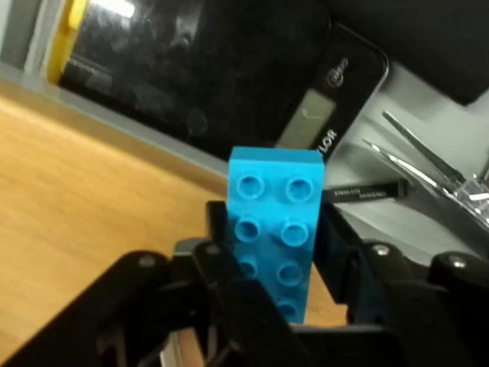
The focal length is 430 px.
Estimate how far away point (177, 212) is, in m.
0.216
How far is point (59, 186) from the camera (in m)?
0.219
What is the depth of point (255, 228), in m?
0.163
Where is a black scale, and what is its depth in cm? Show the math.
Location: (231, 71)
Opposite edges: (60, 79), (383, 79)
Size in pixels = 383 - 60 = 323 px
True size: about 24.0 cm
Distance from the camera = focal length * true size / size in pixels = 430 * 24.0 / 323 = 32.0 cm
